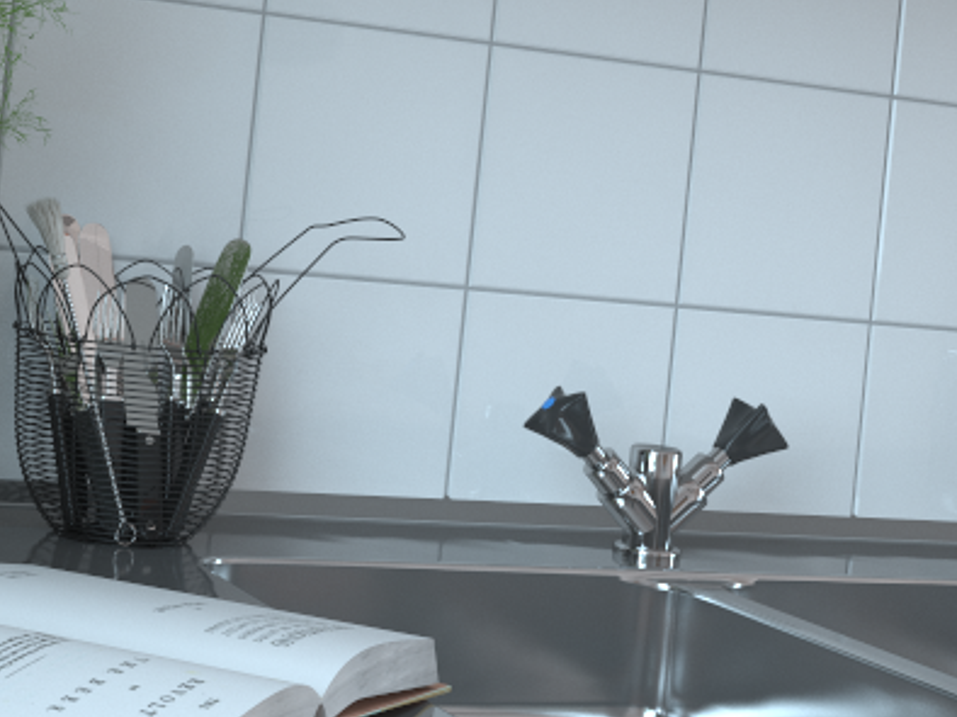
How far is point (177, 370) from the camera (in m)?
1.432
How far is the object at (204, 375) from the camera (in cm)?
146.0
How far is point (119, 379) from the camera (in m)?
1.412
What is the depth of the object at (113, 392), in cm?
143.7
